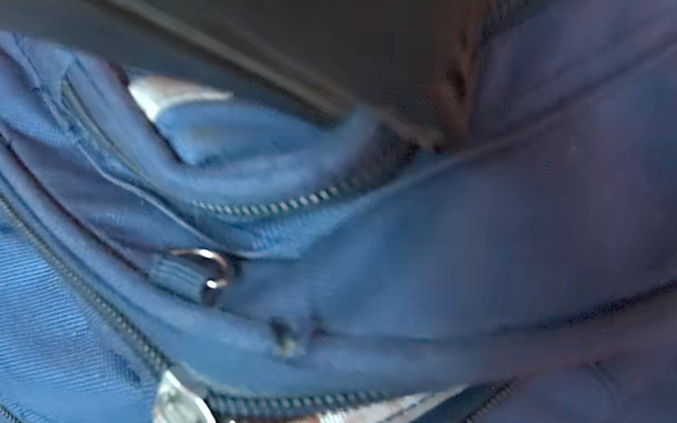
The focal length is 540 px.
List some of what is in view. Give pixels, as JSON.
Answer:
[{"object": "silver zip slider", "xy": [186, 419]}]

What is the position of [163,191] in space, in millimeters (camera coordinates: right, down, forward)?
(-32, -4, 94)

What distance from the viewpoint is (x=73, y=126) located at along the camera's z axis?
0.107 meters

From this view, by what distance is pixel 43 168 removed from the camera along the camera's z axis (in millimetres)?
111

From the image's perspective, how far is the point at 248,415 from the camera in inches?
3.75

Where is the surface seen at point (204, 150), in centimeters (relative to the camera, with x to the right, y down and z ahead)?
(-2.4, -1.0, 9.3)

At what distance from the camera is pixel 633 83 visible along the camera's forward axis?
0.116 meters

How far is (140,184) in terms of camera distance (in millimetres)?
96

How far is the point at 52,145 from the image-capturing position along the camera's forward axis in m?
0.115

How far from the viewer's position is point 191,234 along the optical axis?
0.098 metres

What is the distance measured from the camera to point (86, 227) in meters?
0.103
